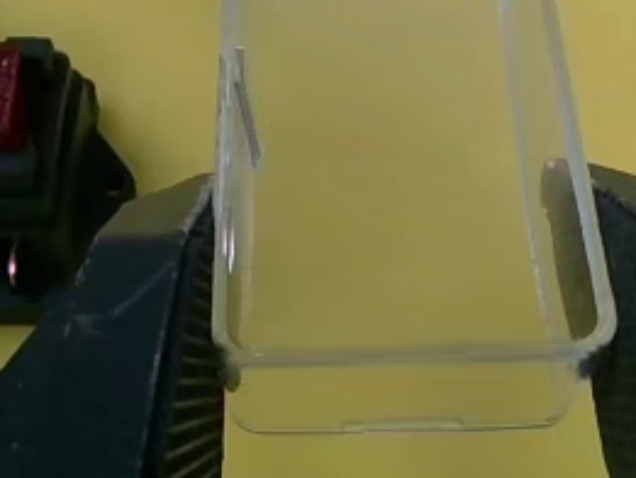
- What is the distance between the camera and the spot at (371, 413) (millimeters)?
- 88 mm
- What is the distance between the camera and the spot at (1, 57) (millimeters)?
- 159 mm
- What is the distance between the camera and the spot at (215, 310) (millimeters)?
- 79 mm
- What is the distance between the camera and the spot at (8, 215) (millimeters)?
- 155 mm
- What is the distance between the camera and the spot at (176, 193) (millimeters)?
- 90 mm
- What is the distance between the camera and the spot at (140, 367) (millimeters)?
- 65 mm
